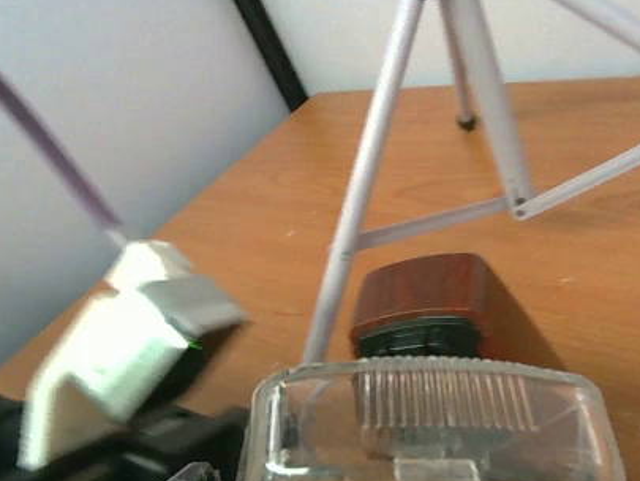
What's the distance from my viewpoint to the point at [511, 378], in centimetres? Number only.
6.8

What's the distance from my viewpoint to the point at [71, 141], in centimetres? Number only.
78.7

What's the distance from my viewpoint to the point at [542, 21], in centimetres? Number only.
63.0

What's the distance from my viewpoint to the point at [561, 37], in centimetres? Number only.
62.7

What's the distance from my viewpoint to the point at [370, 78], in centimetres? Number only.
85.3

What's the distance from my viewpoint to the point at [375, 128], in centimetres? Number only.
33.9

